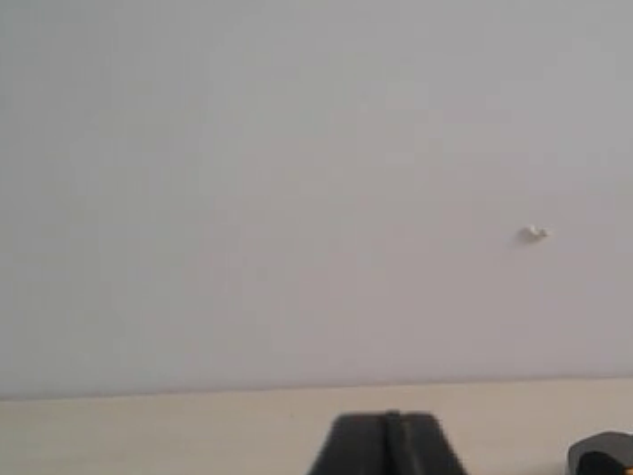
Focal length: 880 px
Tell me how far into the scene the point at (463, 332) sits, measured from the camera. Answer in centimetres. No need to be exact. 69 cm
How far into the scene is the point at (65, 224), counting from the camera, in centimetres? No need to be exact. 66 cm
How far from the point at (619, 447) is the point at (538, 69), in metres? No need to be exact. 0.27 m
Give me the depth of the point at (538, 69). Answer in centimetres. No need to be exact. 62 cm
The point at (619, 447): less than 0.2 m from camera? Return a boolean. false
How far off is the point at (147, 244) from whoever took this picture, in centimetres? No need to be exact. 66 cm
